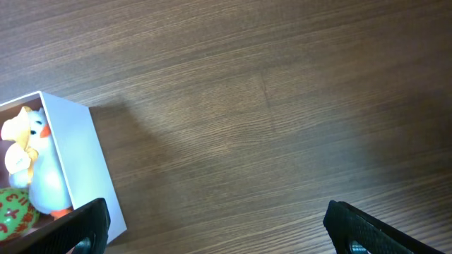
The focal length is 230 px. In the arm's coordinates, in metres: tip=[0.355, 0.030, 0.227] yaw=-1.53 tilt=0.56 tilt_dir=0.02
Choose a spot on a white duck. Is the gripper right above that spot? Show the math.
White duck: pixel (49, 193)
Where the gripper would land: (222, 173)
Gap right in the image ≈ -0.196 m
Gap up in the image ≈ -0.020 m
Image right, in the arm's axes = (cos(yaw), sin(yaw)) = (cos(-1.53), sin(-1.53)) = (0.041, -0.999)
Image up, in the arm's axes = (-sin(yaw), cos(yaw)) = (0.999, 0.041)
Move = gap right · image right + gap up · image up = -0.196 · (0.041, -0.999) + (-0.020) · (0.999, 0.041) = (-0.028, 0.195) m
New position = tip + move = (0.355, 0.030) + (-0.028, 0.195) = (0.327, 0.225) m
Distance to move = √((-0.028)² + 0.195²) = 0.197 m
Lined up (within 0.02 m)? 0.197 ≥ 0.02, so no
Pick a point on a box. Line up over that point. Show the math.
Box: pixel (80, 156)
Where the gripper would land: (222, 173)
Gap right in the image ≈ -0.175 m
Gap up in the image ≈ 0.022 m
Image right, in the arm's axes = (cos(yaw), sin(yaw)) = (cos(-1.53), sin(-1.53)) = (0.041, -0.999)
Image up, in the arm's axes = (-sin(yaw), cos(yaw)) = (0.999, 0.041)
Move = gap right · image right + gap up · image up = -0.175 · (0.041, -0.999) + 0.022 · (0.999, 0.041) = (0.015, 0.176) m
New position = tip + move = (0.355, 0.030) + (0.015, 0.176) = (0.370, 0.206) m
Distance to move = √(0.015² + 0.176²) = 0.177 m
Lined up before moving (within 0.02 m)? 0.177 ≥ 0.02, so no
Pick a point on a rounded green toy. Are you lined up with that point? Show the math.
Rounded green toy: pixel (19, 214)
Where the gripper would land: (222, 173)
Gap right in the image ≈ -0.251 m
Gap up in the image ≈ -0.050 m
Image right, in the arm's axes = (cos(yaw), sin(yaw)) = (cos(-1.53), sin(-1.53)) = (0.041, -0.999)
Image up, in the arm's axes = (-sin(yaw), cos(yaw)) = (0.999, 0.041)
Move = gap right · image right + gap up · image up = -0.251 · (0.041, -0.999) + (-0.050) · (0.999, 0.041) = (-0.060, 0.249) m
New position = tip + move = (0.355, 0.030) + (-0.060, 0.249) = (0.295, 0.279) m
Distance to move = √((-0.060)² + 0.249²) = 0.256 m
Lined up (within 0.02 m)? 0.256 ≥ 0.02, so no
